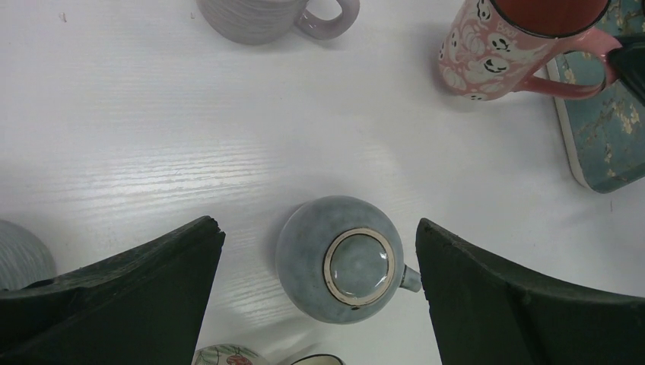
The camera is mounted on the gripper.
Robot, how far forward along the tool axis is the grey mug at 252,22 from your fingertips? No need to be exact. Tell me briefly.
17 cm forward.
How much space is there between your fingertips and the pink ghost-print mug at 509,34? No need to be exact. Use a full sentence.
The fingertips are 21 cm from the pink ghost-print mug at 509,34.
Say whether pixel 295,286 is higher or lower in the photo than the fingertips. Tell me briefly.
Pixel 295,286 is lower in the photo.
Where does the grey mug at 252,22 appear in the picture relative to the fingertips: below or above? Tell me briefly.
In the picture, the grey mug at 252,22 is above the fingertips.
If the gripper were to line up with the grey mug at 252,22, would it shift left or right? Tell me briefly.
Hmm, left.
